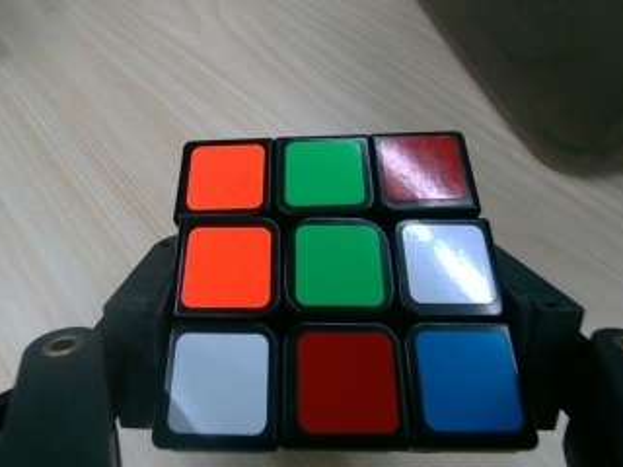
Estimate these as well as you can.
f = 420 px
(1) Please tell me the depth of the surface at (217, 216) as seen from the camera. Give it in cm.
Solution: 7 cm
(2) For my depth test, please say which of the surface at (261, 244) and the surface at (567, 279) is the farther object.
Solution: The surface at (567, 279)
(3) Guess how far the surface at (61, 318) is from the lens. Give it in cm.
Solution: 15 cm
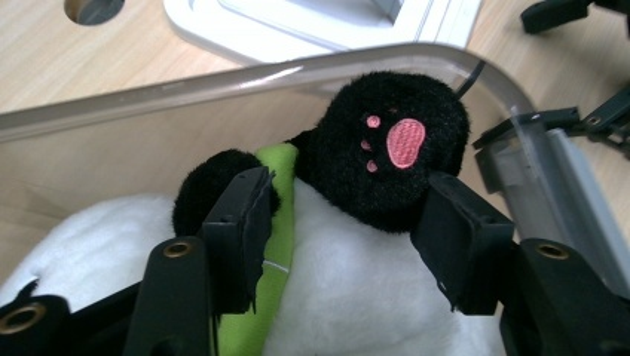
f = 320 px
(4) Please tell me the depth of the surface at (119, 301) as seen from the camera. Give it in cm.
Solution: 6 cm
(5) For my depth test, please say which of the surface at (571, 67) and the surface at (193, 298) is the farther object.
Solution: The surface at (571, 67)
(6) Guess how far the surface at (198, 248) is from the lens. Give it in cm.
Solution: 7 cm
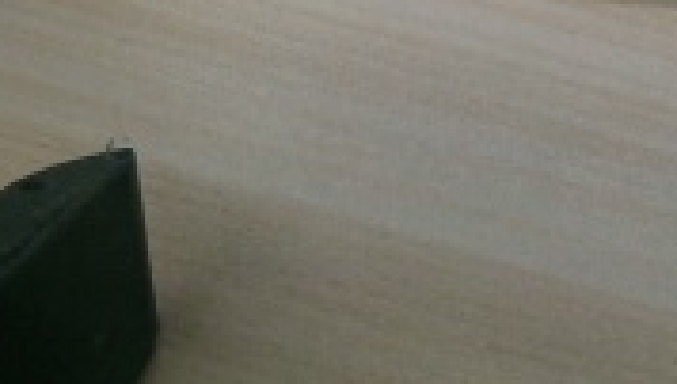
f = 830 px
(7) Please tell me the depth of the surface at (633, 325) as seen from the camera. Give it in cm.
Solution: 9 cm
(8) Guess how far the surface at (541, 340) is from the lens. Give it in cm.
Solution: 10 cm
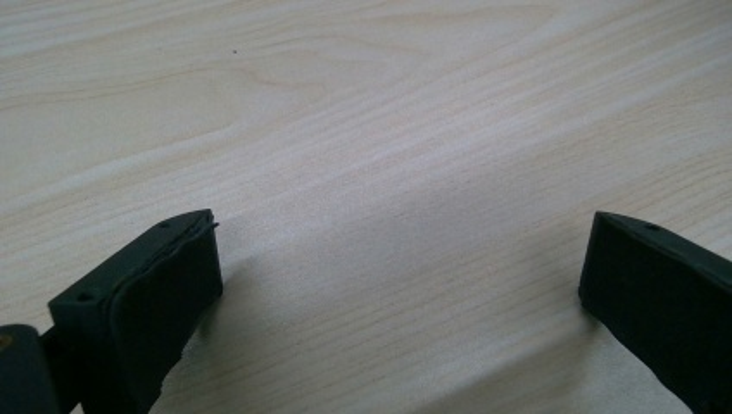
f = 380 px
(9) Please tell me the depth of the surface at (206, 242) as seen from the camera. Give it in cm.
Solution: 8 cm
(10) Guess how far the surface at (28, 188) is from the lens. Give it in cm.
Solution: 11 cm
